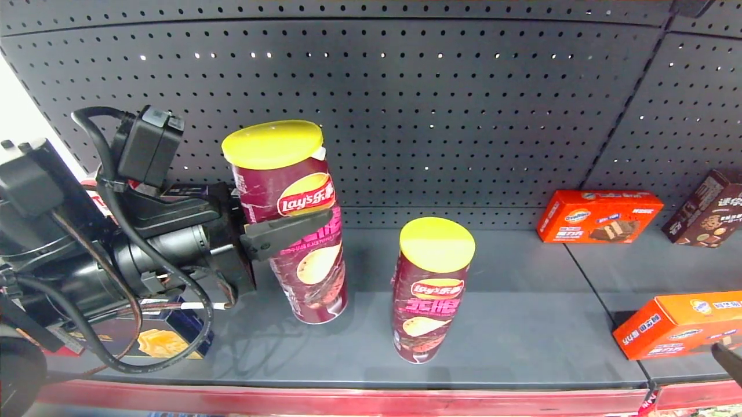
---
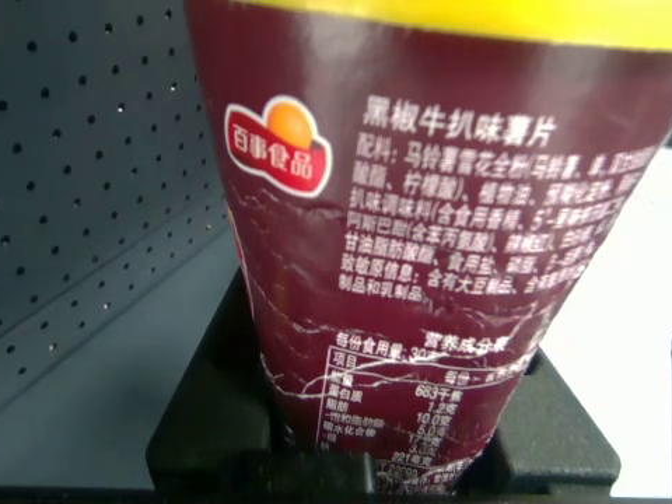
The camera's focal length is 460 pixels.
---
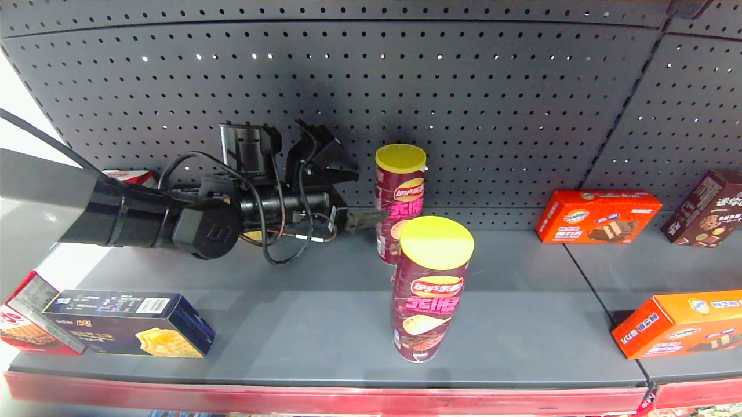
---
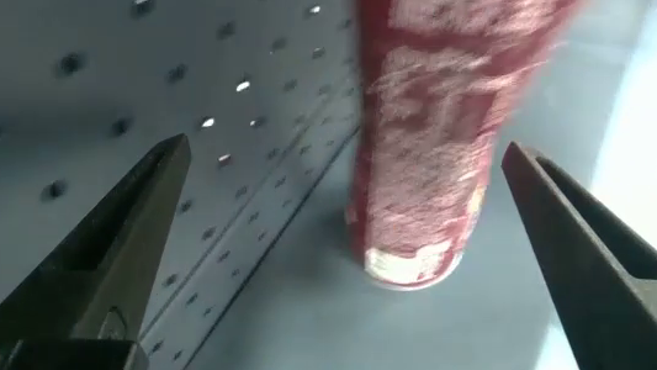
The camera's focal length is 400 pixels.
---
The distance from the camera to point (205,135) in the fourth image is 14 cm.
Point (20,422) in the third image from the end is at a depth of 29 cm.
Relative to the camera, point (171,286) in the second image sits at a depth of 42 cm.
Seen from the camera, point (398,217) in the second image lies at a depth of 5 cm.
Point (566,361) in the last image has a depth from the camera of 21 cm.
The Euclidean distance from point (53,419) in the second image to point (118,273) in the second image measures 11 cm.
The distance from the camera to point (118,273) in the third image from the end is 36 cm.
